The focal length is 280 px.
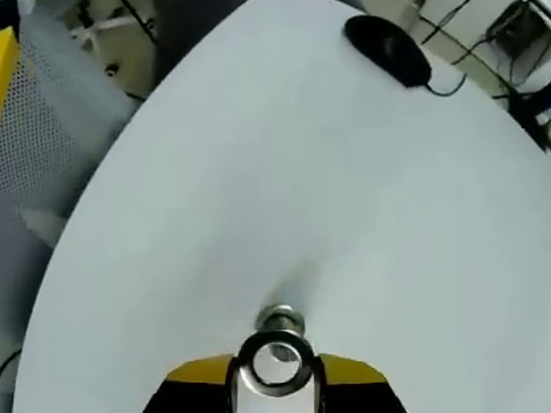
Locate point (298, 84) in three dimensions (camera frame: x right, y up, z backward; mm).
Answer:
(23, 122, -258)

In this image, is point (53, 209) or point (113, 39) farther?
point (113, 39)

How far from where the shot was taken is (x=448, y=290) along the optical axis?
0.728ft

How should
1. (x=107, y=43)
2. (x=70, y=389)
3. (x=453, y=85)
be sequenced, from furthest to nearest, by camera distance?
(x=107, y=43) → (x=453, y=85) → (x=70, y=389)

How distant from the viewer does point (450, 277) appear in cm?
22.5

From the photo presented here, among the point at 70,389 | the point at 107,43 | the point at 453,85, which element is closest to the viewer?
the point at 70,389

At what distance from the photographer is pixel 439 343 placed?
0.210m

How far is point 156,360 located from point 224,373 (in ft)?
0.504

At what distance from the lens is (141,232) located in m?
0.217

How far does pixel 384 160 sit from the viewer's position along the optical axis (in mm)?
245

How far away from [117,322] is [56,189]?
146 mm

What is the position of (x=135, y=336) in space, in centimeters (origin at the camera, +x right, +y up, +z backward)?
(-11.8, -10.8, -19.6)

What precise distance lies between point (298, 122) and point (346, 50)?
0.119 metres

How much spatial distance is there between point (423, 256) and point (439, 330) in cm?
7.5

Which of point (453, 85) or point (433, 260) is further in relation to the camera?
point (453, 85)

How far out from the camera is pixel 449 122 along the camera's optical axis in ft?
0.866

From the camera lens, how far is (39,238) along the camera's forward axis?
21.1cm

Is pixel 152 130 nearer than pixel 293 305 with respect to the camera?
No

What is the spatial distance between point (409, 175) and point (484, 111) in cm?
17.8

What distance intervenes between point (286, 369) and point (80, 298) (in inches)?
7.67

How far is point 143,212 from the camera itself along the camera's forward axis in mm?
220

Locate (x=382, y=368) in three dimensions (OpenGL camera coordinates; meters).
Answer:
(0.096, -0.140, -0.203)

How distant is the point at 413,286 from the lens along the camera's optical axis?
22.1cm
